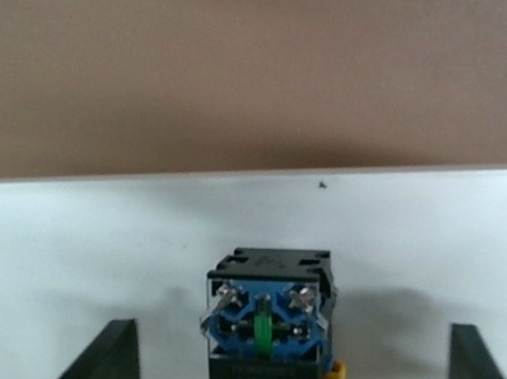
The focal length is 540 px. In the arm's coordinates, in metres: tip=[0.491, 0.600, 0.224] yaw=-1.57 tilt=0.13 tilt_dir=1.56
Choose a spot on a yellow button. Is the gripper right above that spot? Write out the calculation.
Yellow button: at (268, 337)
Going straight down, the gripper lands at: (298, 334)
Error right in the image ≈ -0.007 m
Error up in the image ≈ 0.004 m
Image right, in the arm's axes = (cos(yaw), sin(yaw)) = (cos(-1.57), sin(-1.57)) = (0.001, -1.000)
Image up, in the arm's axes = (-sin(yaw), cos(yaw)) = (1.000, 0.001)
Move = error right × image right + error up × image up = -0.007 × (0.001, -1.000) + 0.004 × (1.000, 0.001) = (0.004, 0.007) m
Target = tip + move = (0.491, 0.600) + (0.004, 0.007) = (0.495, 0.607) m
Distance to move = √(0.004² + 0.007²) = 0.008 m
Lined up (within 0.02 m)? 0.008 < 0.02, so yes
